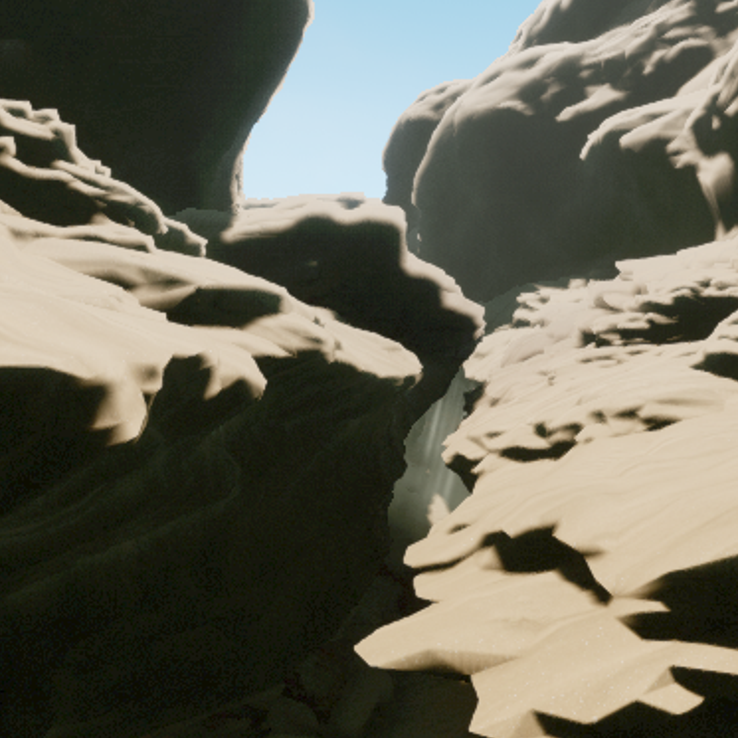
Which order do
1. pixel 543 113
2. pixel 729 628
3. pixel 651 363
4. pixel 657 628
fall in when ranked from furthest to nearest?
pixel 543 113
pixel 651 363
pixel 657 628
pixel 729 628

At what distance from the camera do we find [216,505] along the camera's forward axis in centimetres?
1323

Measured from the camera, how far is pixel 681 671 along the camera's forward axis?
4.36 m

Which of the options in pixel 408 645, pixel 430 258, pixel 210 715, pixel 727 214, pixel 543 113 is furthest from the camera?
pixel 430 258

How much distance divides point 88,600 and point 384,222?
16.3 m

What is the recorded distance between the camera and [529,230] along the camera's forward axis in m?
58.8

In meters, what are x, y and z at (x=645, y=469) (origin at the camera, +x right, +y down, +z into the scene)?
(4.00, 1.43, 8.74)

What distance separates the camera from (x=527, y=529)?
7.81 meters

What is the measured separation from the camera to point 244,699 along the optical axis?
18.8m

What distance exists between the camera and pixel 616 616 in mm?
5370

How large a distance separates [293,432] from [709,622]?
1121cm

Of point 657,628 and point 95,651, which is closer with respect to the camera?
point 657,628

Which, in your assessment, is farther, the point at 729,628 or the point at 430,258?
the point at 430,258

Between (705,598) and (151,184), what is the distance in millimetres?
39717

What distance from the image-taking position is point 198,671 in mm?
15761

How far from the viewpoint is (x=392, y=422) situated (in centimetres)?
1982

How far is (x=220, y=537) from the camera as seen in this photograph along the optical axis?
47.7 feet

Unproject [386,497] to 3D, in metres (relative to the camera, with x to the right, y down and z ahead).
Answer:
(0.76, 4.12, 21.46)

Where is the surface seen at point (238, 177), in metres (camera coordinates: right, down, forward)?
(-9.56, -14.79, 49.02)

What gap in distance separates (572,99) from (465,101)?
14831 mm

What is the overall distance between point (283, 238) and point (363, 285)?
383 centimetres

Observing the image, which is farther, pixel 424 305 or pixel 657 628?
pixel 424 305

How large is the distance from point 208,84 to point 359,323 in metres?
19.3
